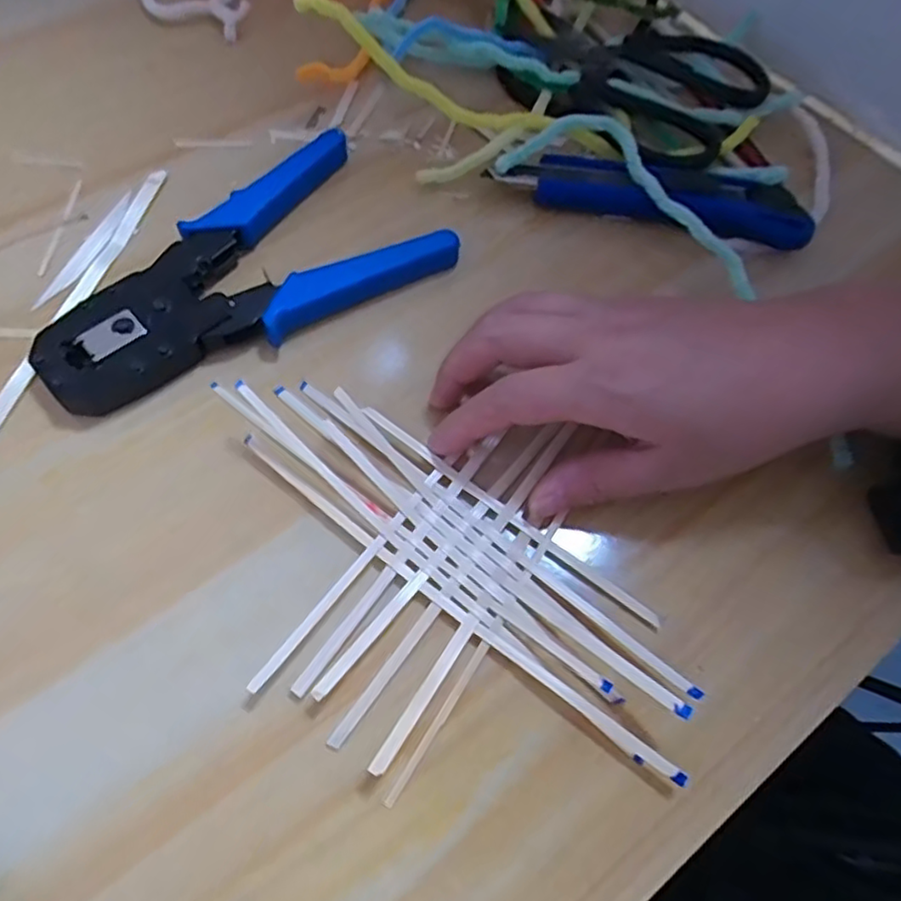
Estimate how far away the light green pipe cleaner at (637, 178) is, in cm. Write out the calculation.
Opposite edges: (496, 161), (754, 294)
True span across the line of sight ~ 15.0 cm
Apparent span = sqrt((754 - 496)**2 + (294 - 161)**2) = 290 px
Focal length ~ 660 px
Depth = focal length * true span / apparent span = 660 * 15.0 / 290 = 34.1 cm
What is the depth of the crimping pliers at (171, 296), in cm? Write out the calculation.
Opposite edges: (61, 408), (455, 233)
True span across the line of sight ~ 21.1 cm
Apparent span = sqrt((455 - 61)**2 + (408 - 233)**2) = 431 px
Depth = focal length * true span / apparent span = 660 * 21.1 / 431 = 32.3 cm
